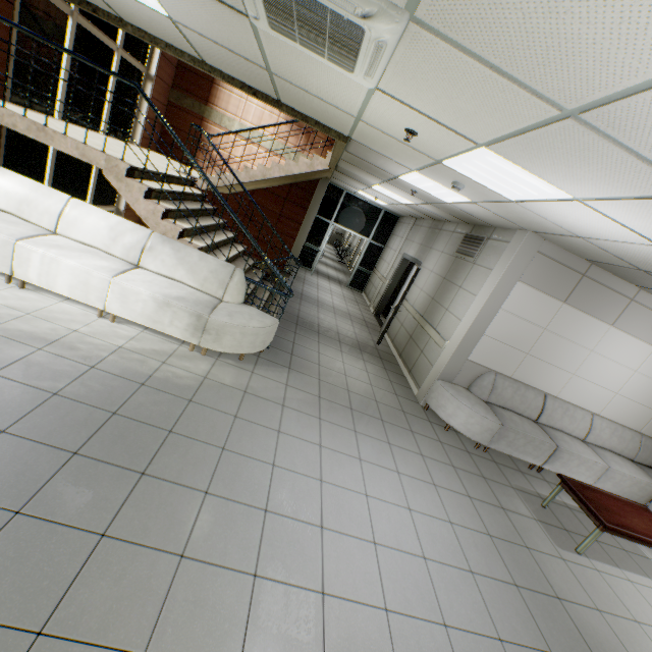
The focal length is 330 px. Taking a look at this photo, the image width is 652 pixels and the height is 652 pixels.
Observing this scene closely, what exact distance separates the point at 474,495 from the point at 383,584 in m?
2.10

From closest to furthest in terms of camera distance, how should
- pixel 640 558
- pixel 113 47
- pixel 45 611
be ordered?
1. pixel 45 611
2. pixel 640 558
3. pixel 113 47

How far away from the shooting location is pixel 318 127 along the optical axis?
436 cm

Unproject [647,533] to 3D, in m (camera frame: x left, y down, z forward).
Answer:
(-3.91, 2.52, 3.96)

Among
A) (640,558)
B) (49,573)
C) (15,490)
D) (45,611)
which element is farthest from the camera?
(640,558)

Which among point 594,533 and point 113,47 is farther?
point 113,47

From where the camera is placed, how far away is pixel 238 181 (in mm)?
6895

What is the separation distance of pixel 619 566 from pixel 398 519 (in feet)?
10.6

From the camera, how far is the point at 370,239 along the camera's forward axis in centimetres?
1263

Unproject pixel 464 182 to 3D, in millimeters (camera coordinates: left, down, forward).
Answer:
(-1681, -1743, 3971)

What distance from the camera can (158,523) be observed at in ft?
7.32

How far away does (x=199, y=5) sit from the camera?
256cm

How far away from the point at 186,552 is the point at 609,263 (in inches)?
232

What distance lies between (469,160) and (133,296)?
3.99 metres

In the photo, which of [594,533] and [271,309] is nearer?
[594,533]

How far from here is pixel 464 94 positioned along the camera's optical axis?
6.70 feet

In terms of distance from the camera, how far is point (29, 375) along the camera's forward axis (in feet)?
9.40

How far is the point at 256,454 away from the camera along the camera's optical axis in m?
3.16

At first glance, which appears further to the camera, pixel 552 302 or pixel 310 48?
pixel 552 302

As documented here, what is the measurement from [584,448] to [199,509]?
6.18 meters

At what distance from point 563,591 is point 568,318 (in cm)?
387

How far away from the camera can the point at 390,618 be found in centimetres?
232

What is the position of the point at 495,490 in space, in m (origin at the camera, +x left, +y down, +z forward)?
(-2.28, 2.22, 4.39)
